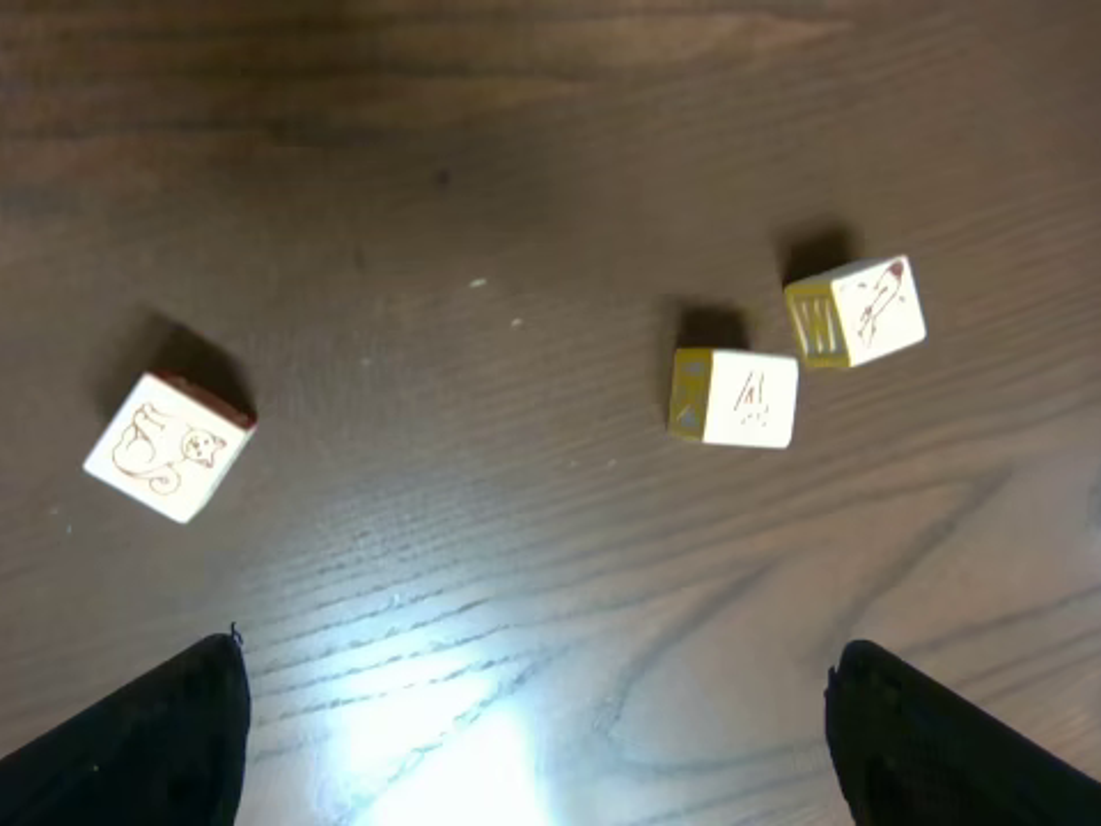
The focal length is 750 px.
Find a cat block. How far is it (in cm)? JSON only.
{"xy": [852, 306], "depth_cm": 24.2}
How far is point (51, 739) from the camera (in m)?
0.066
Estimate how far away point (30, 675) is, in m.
0.220
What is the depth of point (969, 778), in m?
0.066
